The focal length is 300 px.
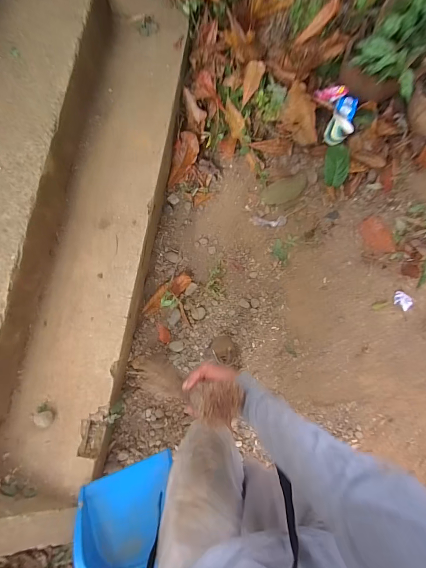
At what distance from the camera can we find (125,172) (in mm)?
1086

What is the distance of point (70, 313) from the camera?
3.372 feet

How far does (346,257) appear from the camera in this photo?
1.27 metres

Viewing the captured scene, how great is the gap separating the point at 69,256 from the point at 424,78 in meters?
1.51

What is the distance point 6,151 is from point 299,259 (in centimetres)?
108.4

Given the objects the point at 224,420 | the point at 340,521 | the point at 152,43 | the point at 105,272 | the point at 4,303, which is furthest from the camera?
the point at 152,43

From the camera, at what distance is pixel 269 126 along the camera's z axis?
1.28m

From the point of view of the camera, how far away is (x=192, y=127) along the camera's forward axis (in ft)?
4.08

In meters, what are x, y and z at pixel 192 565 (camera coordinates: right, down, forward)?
(-0.028, 0.395, 0.422)

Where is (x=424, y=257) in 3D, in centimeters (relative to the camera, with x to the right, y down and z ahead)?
(88.4, -11.2, 125.9)

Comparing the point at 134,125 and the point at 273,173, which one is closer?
the point at 134,125

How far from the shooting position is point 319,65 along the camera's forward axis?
47.16 inches

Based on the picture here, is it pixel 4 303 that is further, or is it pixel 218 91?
pixel 218 91

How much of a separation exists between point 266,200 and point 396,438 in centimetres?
110.0

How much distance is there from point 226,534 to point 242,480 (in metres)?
0.16

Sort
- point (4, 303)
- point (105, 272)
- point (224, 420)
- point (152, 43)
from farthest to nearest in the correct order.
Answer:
point (152, 43), point (105, 272), point (4, 303), point (224, 420)

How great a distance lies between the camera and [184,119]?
1232 mm

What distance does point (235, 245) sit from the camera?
4.112 ft

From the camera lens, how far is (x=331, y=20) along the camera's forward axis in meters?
1.24

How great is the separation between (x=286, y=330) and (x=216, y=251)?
431mm

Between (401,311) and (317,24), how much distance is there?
1247 mm

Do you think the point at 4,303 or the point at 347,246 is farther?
the point at 347,246

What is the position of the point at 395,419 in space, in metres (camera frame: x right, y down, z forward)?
(0.737, 0.547, 1.215)
